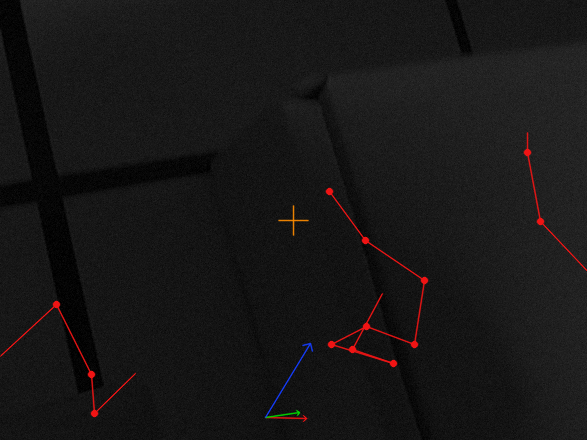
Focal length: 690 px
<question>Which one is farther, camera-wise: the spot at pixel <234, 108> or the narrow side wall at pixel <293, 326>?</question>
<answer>the spot at pixel <234, 108></answer>
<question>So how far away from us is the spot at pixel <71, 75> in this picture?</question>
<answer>125mm</answer>
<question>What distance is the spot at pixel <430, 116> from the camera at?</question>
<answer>105mm</answer>
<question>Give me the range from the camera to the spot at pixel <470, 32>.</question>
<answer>166mm</answer>
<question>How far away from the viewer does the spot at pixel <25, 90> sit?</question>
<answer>121mm</answer>
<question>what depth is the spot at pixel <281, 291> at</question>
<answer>117mm</answer>
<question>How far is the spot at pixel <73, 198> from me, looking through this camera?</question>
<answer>122mm</answer>
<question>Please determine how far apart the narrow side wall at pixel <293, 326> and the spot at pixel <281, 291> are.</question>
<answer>6mm</answer>
